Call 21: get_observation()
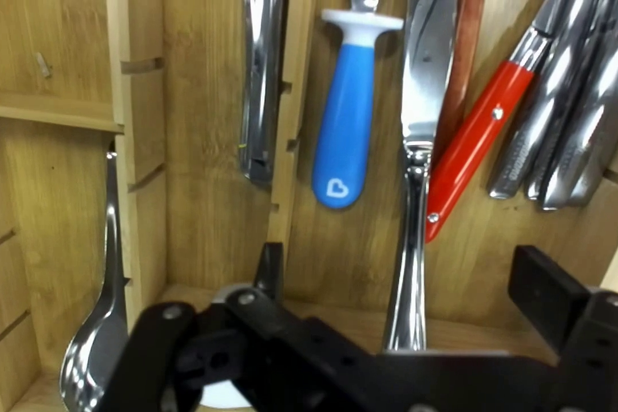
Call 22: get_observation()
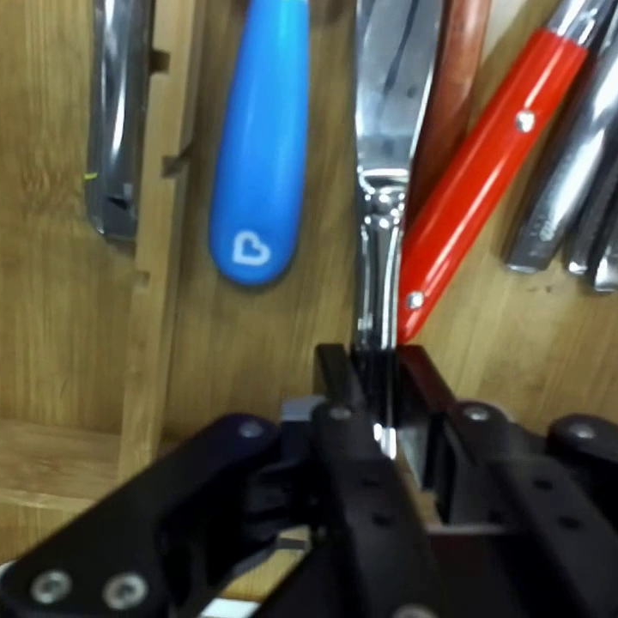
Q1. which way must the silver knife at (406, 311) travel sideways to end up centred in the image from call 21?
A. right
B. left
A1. B.

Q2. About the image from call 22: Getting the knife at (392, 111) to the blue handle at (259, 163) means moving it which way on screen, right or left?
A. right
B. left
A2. B.

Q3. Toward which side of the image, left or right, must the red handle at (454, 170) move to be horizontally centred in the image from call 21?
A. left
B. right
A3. A.

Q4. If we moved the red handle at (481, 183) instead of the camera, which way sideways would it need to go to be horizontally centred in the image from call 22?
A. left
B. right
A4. A.

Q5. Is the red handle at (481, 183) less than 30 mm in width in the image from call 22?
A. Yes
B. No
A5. A.

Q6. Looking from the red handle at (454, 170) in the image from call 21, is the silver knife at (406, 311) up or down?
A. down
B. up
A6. A.

